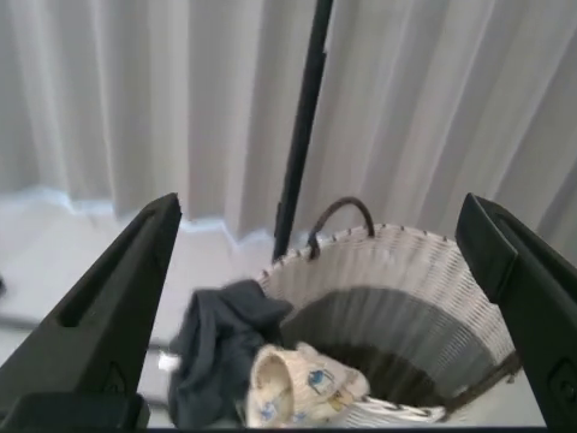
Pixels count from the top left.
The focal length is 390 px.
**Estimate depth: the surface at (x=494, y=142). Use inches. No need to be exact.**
45 inches

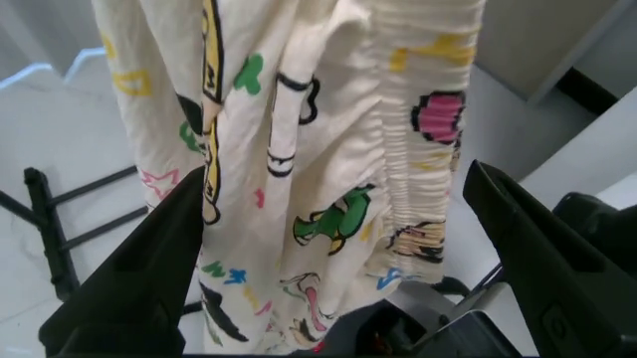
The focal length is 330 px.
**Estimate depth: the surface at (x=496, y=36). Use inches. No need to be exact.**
50 inches

